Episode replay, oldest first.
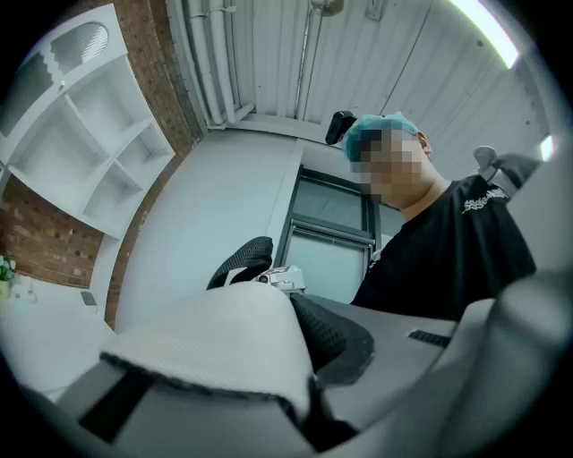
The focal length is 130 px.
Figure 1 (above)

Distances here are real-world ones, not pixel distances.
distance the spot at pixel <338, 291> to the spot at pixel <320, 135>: 1.5 m
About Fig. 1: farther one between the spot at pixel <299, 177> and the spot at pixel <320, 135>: The spot at pixel <299, 177>
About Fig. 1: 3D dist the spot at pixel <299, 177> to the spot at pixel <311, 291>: 1.2 m
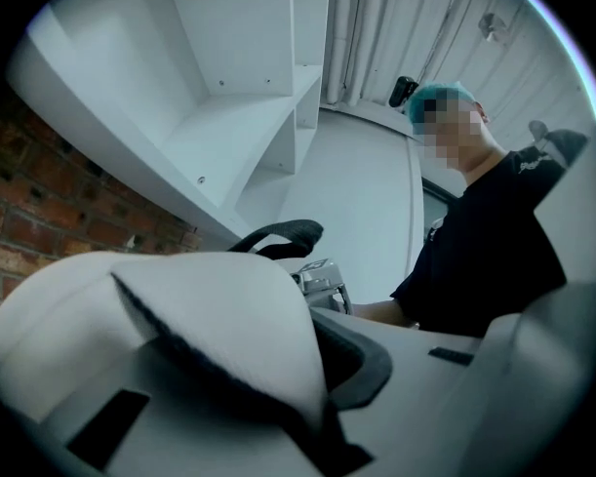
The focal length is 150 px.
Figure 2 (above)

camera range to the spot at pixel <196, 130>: 0.2 m
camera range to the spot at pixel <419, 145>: 1.0 m
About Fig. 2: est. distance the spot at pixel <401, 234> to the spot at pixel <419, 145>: 1.0 m
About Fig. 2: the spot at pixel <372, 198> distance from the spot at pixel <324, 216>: 0.4 m
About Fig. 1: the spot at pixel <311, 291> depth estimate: 1.1 m
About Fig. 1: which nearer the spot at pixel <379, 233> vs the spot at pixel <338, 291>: The spot at pixel <338, 291>
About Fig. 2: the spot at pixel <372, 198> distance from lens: 0.9 m
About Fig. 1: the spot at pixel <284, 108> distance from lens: 1.2 m
